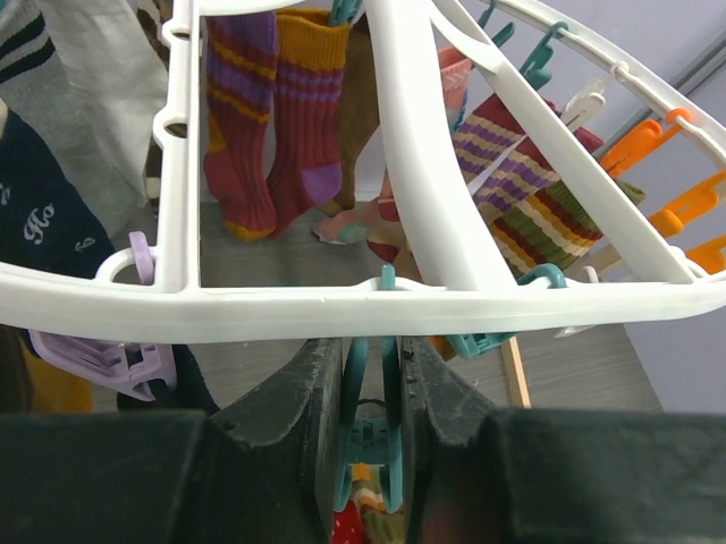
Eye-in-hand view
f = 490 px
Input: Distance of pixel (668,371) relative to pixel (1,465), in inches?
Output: 36.0 inches
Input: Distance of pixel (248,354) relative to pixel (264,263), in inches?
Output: 5.0 inches
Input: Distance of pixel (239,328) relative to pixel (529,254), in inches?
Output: 13.6 inches
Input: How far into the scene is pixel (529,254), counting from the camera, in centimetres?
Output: 41.0 centimetres
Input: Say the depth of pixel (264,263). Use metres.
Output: 0.656 metres
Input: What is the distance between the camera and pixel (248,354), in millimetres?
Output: 593 millimetres
